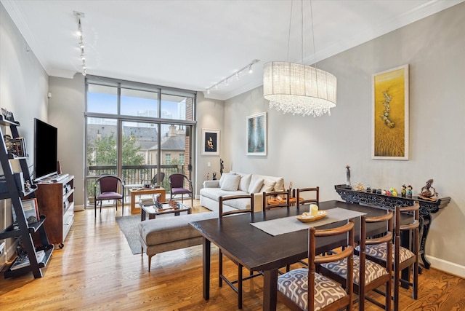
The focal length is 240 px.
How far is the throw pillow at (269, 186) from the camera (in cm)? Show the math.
Opposite edges: (270, 179), (265, 192)
Real size ≈ 27.8 cm
Apparent size = √((270 - 265)² + (192 - 179)²) = 14 px
Distance = focal length × real size / apparent size = 240 × 27.8 / 14 = 476.6 cm
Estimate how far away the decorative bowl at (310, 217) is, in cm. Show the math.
Opposite edges: (296, 218), (327, 215)
Real size ≈ 29.3 cm
Apparent size = √((327 - 296)² + (218 - 215)²) = 31 px
Distance = focal length × real size / apparent size = 240 × 29.3 / 31 = 226.8 cm
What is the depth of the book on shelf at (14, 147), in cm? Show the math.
Opposite edges: (4, 136), (27, 156)
Real size ≈ 36.2 cm
Apparent size = √((27 - 4)² + (156 - 136)²) = 30 px
Distance = focal length × real size / apparent size = 240 × 36.2 / 30 = 289.6 cm
